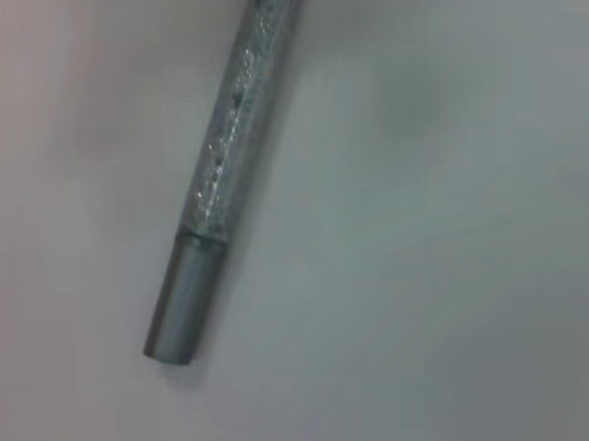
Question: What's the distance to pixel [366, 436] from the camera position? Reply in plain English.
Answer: Seen from the camera, pixel [366, 436] lies at a depth of 8.2 inches.

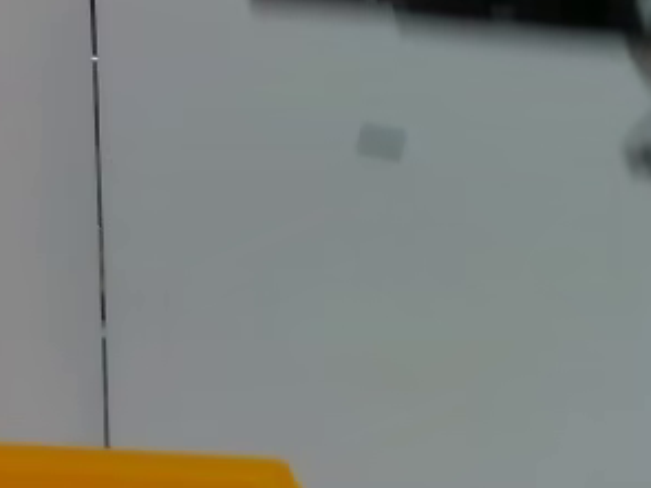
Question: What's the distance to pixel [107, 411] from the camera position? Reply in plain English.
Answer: Seen from the camera, pixel [107, 411] lies at a depth of 35.3 inches.

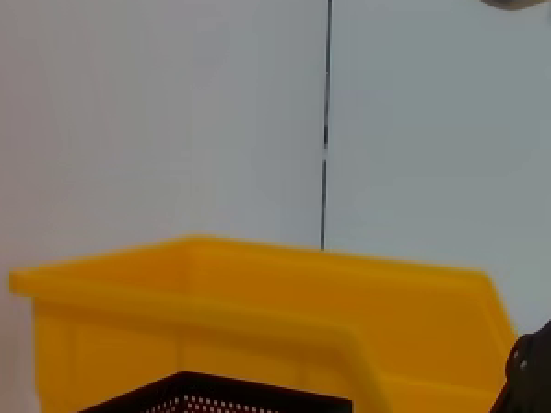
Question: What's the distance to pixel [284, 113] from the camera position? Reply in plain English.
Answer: Seen from the camera, pixel [284, 113] lies at a depth of 34.1 inches.

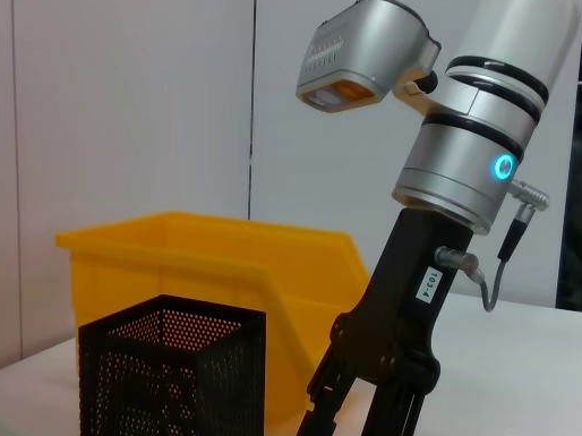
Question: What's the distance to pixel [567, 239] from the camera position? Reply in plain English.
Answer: Seen from the camera, pixel [567, 239] lies at a depth of 58.6 inches.

